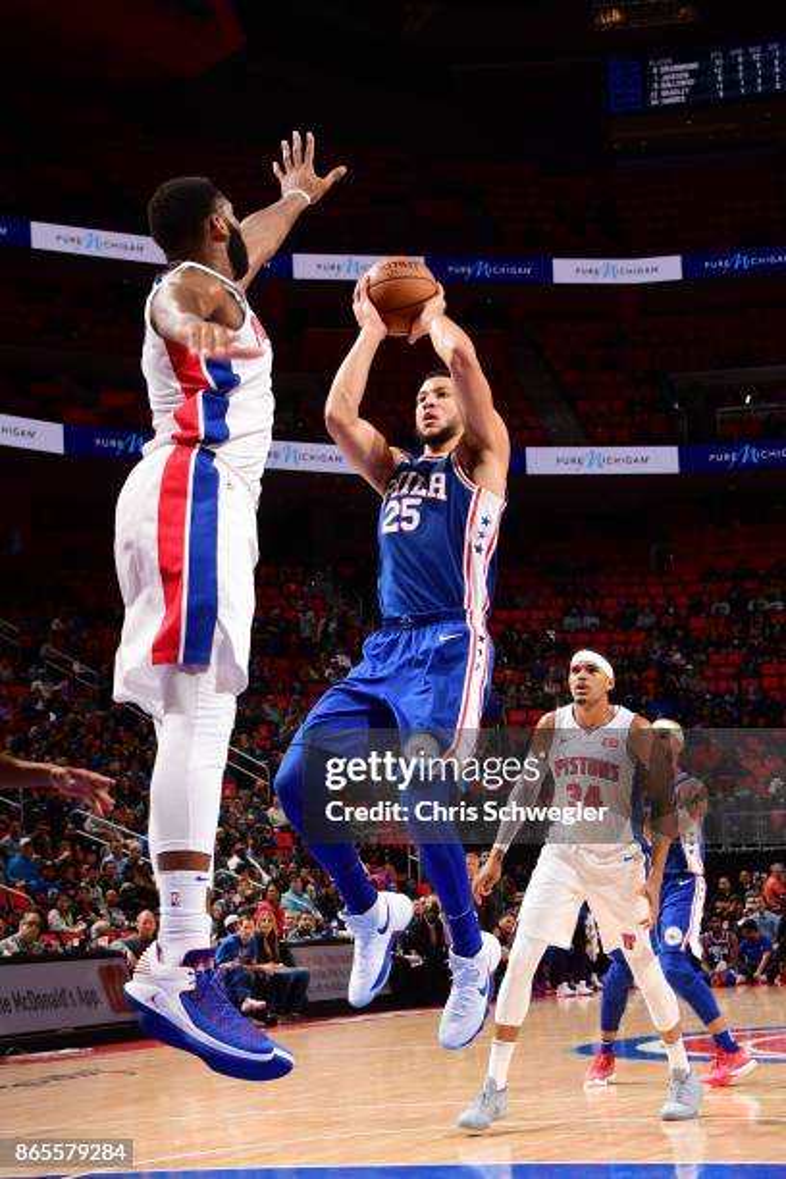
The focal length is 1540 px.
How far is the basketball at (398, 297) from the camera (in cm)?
512.1
